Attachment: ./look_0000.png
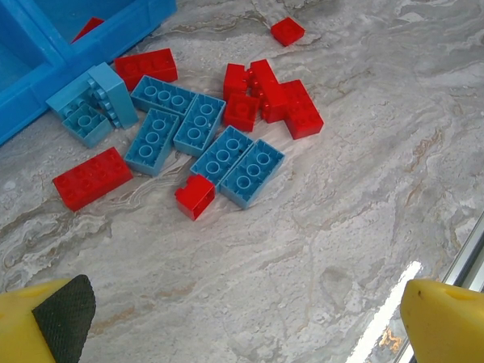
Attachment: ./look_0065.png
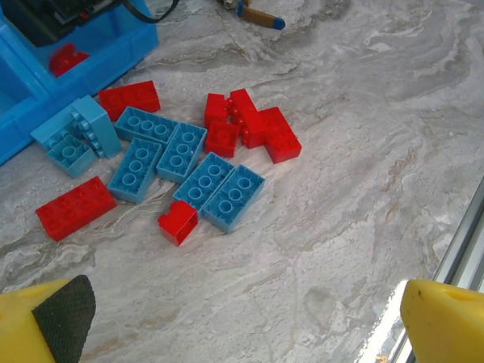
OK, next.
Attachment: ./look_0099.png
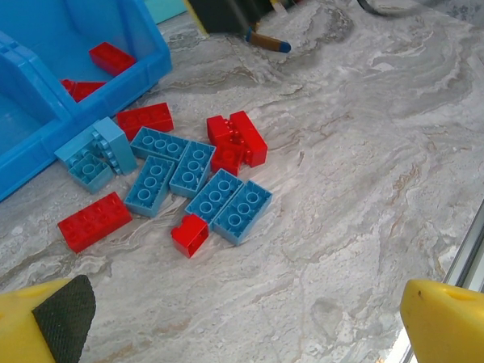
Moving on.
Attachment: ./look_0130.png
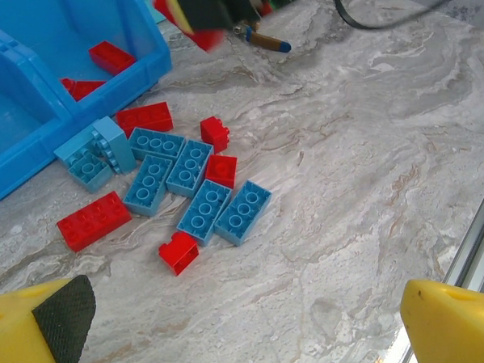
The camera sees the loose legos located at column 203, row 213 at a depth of thirty-three centimetres.
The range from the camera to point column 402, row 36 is fifty-four centimetres.
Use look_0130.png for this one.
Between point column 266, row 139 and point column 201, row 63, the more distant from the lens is point column 201, row 63.
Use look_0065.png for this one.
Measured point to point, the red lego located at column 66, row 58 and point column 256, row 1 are thirty-one centimetres apart.
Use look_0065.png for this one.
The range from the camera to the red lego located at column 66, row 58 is thirty-seven centimetres.
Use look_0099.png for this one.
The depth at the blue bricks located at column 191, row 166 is thirty-six centimetres.
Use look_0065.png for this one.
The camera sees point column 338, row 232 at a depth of thirty-two centimetres.
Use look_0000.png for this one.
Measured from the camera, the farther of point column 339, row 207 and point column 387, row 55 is point column 387, row 55.
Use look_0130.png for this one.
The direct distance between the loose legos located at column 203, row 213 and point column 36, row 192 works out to nineteen centimetres.
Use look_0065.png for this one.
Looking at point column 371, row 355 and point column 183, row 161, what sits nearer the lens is point column 371, row 355.
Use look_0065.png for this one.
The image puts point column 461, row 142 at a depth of forty centimetres.
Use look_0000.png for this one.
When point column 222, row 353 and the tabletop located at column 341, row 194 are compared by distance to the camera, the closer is point column 222, row 353.
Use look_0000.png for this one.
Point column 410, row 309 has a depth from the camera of nine centimetres.
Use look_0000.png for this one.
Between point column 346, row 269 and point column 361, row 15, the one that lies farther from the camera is point column 361, row 15.
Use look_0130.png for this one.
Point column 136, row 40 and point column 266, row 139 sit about twenty-two centimetres from each other.
